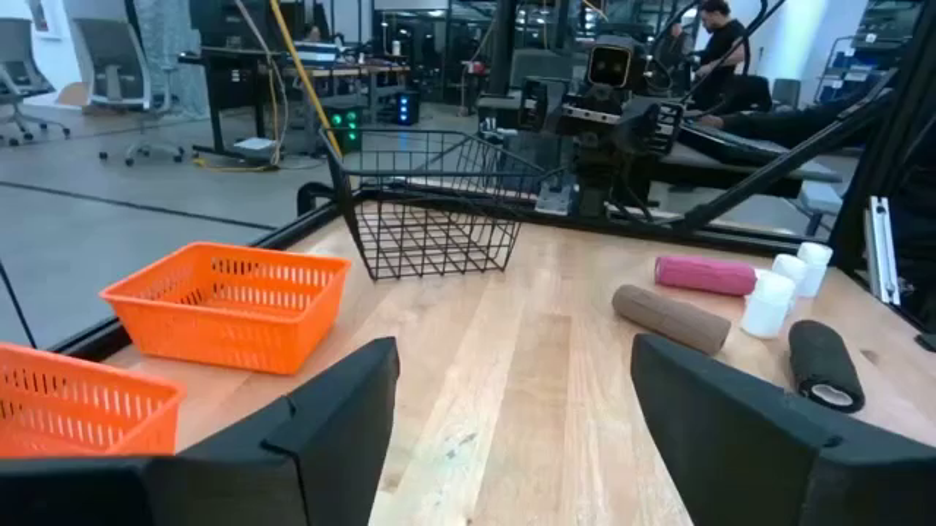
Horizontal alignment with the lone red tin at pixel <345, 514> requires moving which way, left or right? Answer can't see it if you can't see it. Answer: can't see it
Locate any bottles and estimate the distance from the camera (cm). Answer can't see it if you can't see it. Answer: <772, 297>, 45.5 cm
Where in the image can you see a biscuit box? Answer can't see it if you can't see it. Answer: can't see it
